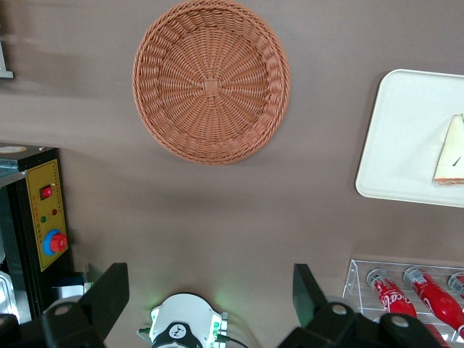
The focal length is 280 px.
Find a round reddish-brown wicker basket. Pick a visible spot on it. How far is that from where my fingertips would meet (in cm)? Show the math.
Where the fingertips would meet: pixel (213, 267), depth: about 16.3 cm
Round reddish-brown wicker basket: pixel (212, 75), depth: about 55.2 cm
Forward = object depth - fingertip depth = 55.2 - 16.3 = 38.9 cm
Right of the fingertips: about -3.1 cm
Down from the fingertips: about -25.3 cm
Distance = sqrt(forward^2 + right^2 + down^2) = sqrt(38.9^2 + (-3.1)^2 + (-25.3)^2) = 46.5 cm
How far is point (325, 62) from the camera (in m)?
0.545
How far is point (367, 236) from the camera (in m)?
0.655
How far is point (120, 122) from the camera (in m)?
0.603
